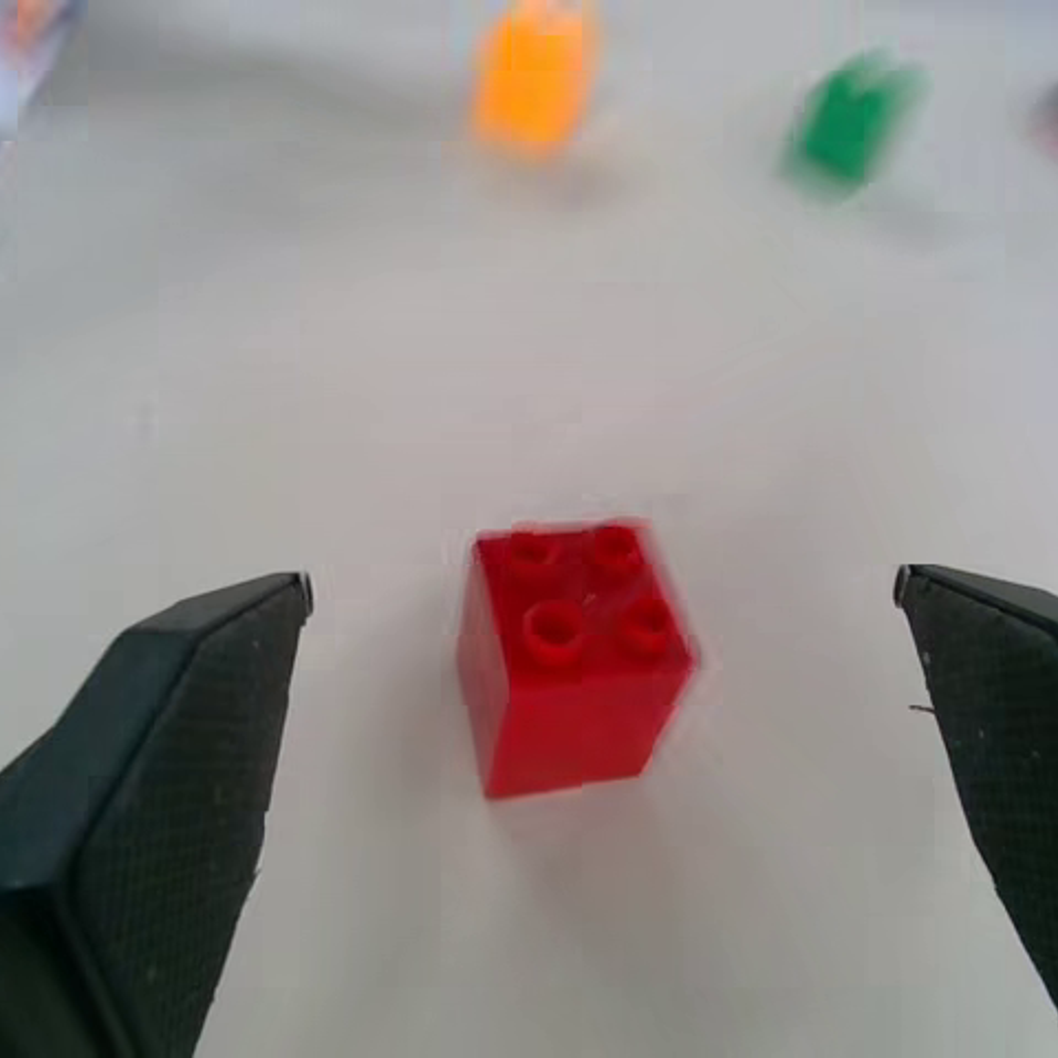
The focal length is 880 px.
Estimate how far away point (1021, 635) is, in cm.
7.9
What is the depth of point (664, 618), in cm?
14.5
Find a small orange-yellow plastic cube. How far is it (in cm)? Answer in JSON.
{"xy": [541, 54], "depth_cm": 31.2}
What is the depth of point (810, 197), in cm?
35.2
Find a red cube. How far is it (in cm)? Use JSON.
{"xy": [578, 655], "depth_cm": 13.9}
